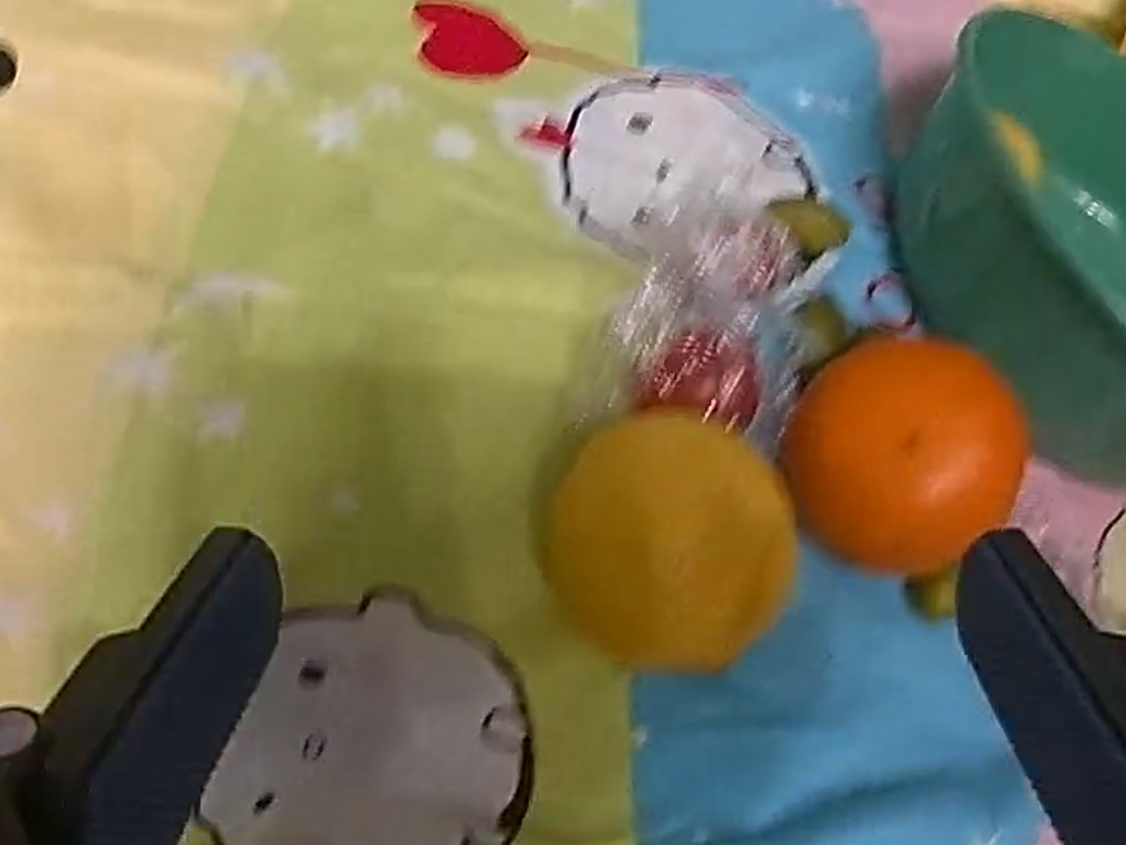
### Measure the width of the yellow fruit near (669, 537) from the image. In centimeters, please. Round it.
6 centimeters

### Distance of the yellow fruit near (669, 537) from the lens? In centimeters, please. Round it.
18 centimeters

